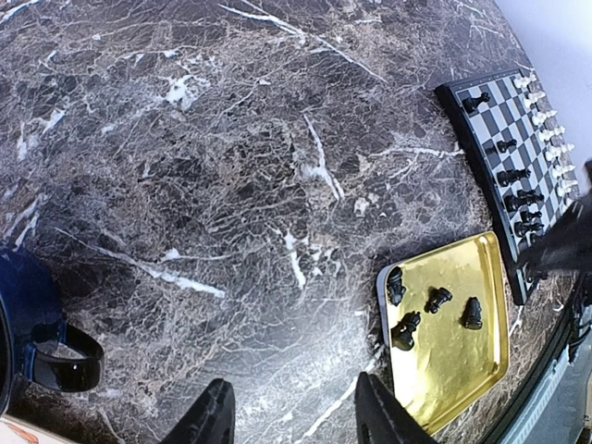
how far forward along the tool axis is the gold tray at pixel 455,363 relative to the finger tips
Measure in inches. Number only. 4.9
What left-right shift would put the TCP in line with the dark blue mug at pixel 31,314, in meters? left: 0.113
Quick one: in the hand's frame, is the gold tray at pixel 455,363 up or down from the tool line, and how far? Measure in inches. down: 5.8
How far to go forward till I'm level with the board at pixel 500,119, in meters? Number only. 0.296
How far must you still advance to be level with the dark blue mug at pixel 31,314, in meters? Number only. 0.014
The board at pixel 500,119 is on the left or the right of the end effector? right
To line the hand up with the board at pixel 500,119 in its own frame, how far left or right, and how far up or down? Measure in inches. right: 10.6; up: 2.9
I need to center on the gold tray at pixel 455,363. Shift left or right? right
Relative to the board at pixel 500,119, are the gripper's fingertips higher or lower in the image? lower
